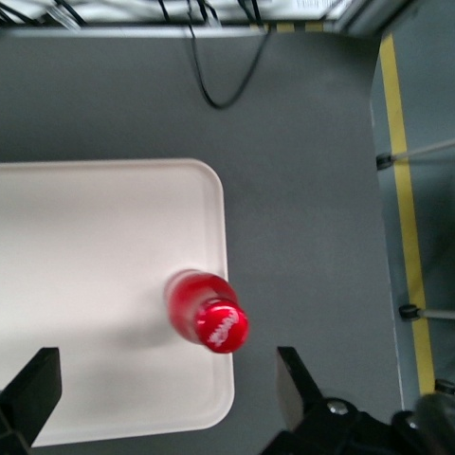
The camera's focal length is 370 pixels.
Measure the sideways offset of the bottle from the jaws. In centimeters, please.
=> 2.2 to the right
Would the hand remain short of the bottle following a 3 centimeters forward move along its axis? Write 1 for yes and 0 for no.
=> 1
